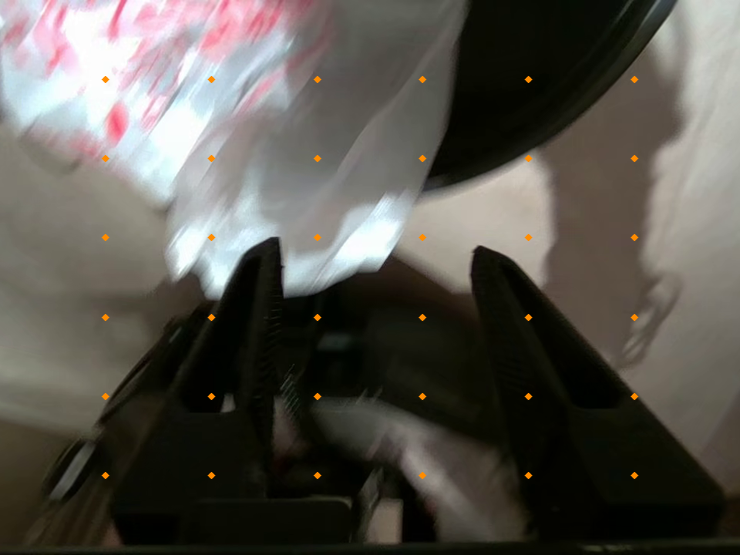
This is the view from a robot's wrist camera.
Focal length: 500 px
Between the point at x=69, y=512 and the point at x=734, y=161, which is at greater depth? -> point at x=734, y=161
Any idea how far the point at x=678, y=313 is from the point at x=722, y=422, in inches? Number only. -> 11.2
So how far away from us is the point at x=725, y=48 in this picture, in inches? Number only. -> 17.5
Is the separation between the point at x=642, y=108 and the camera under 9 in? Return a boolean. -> False
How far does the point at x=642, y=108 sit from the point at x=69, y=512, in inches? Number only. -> 25.5
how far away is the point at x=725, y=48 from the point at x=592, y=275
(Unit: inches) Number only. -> 10.8
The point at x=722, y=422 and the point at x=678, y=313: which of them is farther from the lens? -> point at x=722, y=422
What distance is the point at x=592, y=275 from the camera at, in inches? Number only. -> 25.0
